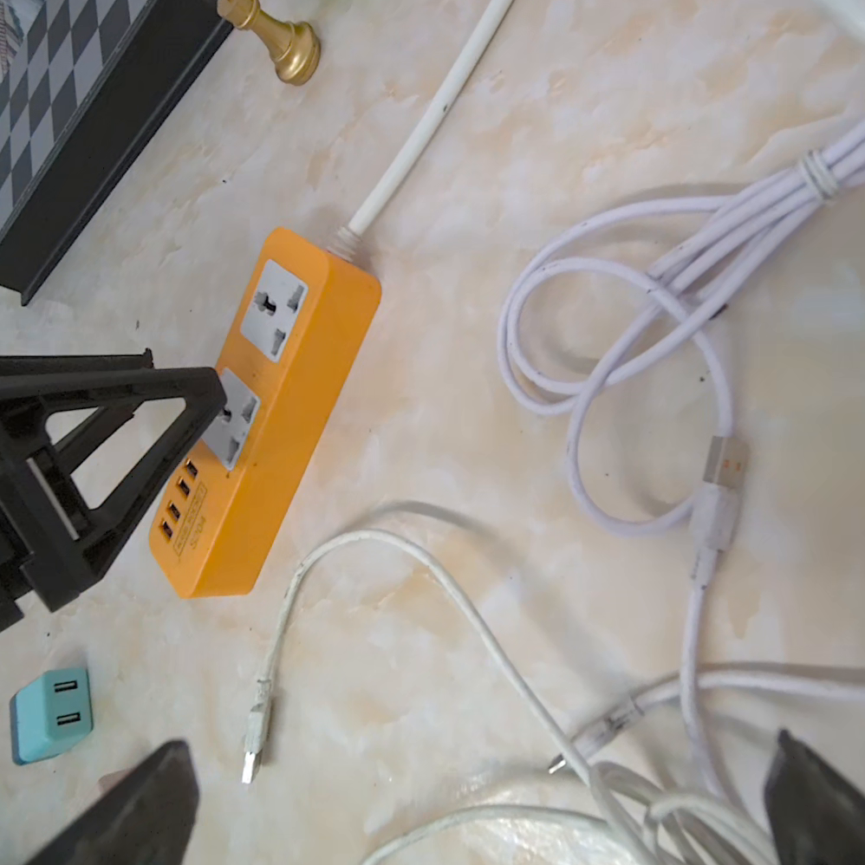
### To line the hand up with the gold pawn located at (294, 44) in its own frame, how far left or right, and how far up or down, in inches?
The in-plane displacement from the gripper axis to the gold pawn located at (294, 44) amounts to 3.8 inches to the left and 5.0 inches up.

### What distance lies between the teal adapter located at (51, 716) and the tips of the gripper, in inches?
That's about 14.4 inches.

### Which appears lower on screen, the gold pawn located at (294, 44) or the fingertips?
The fingertips are lower in the picture.

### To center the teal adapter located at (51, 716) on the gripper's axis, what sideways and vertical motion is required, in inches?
The gripper should go 10.0 inches to the left and 7.7 inches down.

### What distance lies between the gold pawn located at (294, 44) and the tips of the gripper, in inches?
That's about 12.8 inches.

